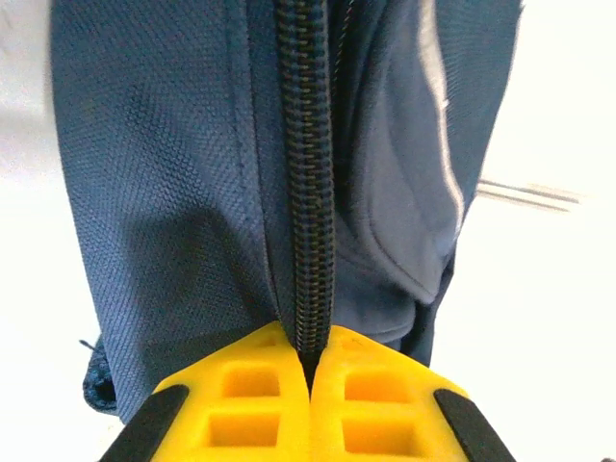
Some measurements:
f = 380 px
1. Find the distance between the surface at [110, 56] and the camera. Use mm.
71 mm
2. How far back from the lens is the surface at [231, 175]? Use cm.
7.3 cm
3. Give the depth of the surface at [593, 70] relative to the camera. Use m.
0.471 m
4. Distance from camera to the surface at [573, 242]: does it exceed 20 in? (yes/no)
Yes
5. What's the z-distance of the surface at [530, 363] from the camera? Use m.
0.594 m
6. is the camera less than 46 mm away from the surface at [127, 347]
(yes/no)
No
